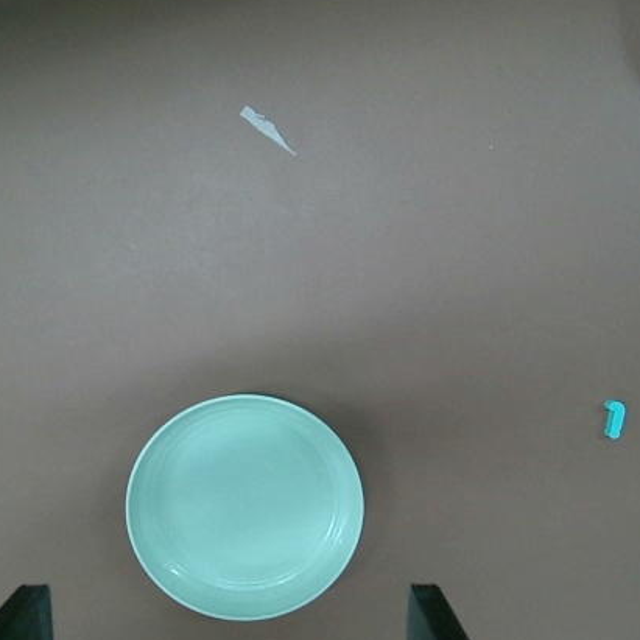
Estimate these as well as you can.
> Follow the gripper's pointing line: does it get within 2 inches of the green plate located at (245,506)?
nope
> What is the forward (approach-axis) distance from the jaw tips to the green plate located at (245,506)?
13.9 inches
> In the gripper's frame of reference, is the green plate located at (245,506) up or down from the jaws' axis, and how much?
down by 3.5 inches
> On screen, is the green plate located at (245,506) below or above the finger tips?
above
